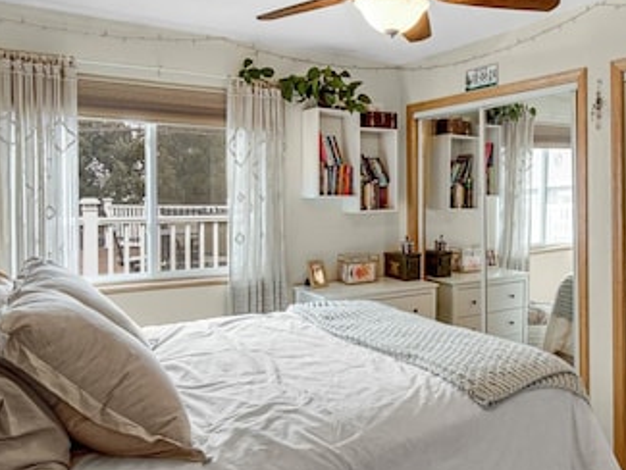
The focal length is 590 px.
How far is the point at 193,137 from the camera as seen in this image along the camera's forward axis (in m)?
3.92

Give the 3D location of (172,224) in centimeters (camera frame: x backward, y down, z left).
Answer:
(-390, -7, 86)

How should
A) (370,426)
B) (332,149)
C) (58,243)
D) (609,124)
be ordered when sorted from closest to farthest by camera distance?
(370,426)
(609,124)
(58,243)
(332,149)

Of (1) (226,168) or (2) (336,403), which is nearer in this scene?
(2) (336,403)

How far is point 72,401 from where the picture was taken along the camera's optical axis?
4.70ft

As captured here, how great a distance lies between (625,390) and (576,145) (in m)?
1.29

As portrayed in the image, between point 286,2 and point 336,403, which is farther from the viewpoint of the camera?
point 286,2

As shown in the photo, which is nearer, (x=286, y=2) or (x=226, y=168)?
(x=286, y=2)

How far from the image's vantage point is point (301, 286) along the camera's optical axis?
4.19 metres

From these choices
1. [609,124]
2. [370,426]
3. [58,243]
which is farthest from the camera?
[58,243]

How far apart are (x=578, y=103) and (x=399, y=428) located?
217 cm

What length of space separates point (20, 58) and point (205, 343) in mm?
1945

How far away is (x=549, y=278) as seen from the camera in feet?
11.0

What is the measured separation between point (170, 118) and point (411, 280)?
1973mm

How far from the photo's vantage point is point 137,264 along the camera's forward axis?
3839 millimetres

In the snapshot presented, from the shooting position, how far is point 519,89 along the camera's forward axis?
3.35 m

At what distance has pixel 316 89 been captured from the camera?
3.97 m

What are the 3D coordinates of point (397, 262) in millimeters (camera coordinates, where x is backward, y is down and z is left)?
(-4362, 206, -651)

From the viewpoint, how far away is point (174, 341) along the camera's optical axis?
254 cm

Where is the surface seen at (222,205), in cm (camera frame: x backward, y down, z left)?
(-399, -20, 56)

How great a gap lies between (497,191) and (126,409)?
9.54 ft

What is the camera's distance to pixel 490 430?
5.57 ft

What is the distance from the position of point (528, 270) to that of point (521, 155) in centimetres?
74
